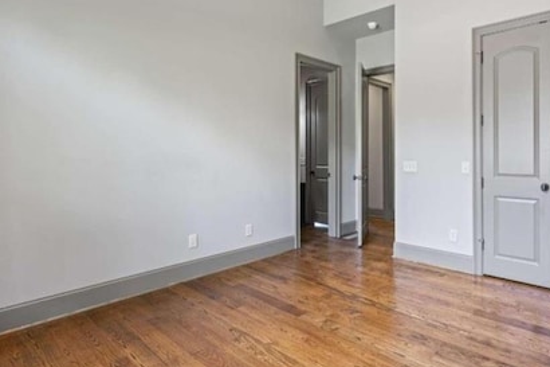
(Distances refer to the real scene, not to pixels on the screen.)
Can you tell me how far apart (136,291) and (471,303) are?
9.14 ft

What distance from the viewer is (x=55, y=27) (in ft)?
9.24

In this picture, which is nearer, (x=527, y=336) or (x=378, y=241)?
(x=527, y=336)

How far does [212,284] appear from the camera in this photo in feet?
11.5

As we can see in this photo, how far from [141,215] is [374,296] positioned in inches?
83.4

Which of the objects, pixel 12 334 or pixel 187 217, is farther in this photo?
pixel 187 217

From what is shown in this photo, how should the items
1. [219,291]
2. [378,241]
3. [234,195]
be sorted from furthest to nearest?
1. [378,241]
2. [234,195]
3. [219,291]

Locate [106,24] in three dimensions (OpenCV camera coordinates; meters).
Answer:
(-1.32, -1.29, 3.03)

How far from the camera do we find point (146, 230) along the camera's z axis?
11.1ft

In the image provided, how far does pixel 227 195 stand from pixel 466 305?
248cm

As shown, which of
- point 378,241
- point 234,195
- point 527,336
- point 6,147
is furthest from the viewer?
point 378,241

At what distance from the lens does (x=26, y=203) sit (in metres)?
2.82

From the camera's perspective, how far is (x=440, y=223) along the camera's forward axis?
139 inches

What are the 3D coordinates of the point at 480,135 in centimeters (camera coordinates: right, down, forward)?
(199, -46, 313)

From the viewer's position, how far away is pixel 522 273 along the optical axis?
2.98m

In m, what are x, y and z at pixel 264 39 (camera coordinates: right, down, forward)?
(-0.09, -1.66, 4.05)

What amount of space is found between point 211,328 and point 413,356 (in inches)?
53.8

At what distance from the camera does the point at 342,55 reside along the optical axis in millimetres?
4905

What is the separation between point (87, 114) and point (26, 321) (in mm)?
1515

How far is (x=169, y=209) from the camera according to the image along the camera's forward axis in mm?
3510

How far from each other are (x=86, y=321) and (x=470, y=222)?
331 cm

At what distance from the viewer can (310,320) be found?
8.65ft

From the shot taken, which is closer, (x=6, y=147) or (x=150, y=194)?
(x=6, y=147)
